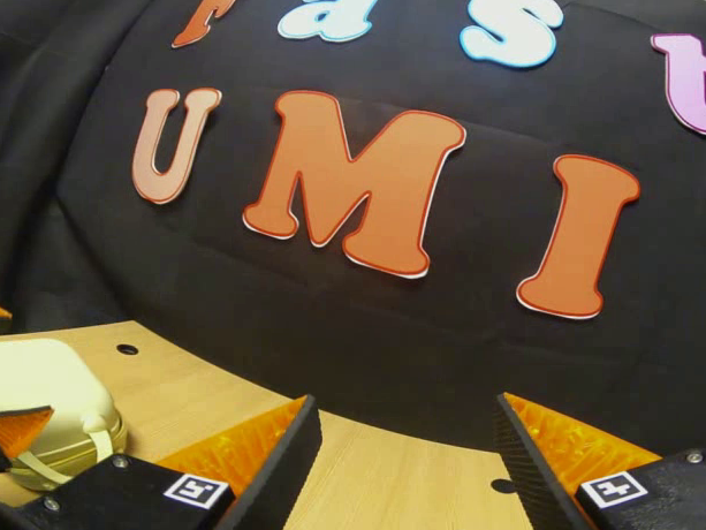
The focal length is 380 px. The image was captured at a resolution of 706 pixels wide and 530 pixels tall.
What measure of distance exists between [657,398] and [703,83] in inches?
29.31

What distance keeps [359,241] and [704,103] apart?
768 mm

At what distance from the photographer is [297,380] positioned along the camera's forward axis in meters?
0.741

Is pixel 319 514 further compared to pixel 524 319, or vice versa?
pixel 524 319

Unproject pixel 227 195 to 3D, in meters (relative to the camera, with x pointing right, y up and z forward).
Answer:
(-0.261, 0.156, 0.724)

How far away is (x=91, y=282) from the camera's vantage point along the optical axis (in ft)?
2.780

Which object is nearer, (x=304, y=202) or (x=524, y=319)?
(x=524, y=319)

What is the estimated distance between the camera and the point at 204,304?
778mm

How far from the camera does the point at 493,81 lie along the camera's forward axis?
55.8cm

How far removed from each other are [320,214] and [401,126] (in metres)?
0.229

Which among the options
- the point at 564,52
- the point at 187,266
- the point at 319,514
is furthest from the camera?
the point at 187,266

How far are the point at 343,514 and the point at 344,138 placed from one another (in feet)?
2.318

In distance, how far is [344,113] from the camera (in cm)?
64.2

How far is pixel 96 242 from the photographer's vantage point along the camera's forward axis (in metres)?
0.874

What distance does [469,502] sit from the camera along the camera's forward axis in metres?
0.485

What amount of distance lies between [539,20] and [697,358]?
84.3cm

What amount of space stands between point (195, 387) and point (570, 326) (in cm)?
73.7

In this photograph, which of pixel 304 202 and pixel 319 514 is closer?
pixel 319 514

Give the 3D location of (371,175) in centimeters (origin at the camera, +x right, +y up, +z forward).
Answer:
(3.0, 17.5, 62.9)

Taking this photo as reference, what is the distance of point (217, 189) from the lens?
2.396 feet

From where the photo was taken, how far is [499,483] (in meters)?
0.545

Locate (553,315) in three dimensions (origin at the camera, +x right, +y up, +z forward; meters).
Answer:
(0.336, -0.103, 0.565)

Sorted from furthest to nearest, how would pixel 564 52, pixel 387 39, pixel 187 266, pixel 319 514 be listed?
pixel 187 266, pixel 387 39, pixel 564 52, pixel 319 514
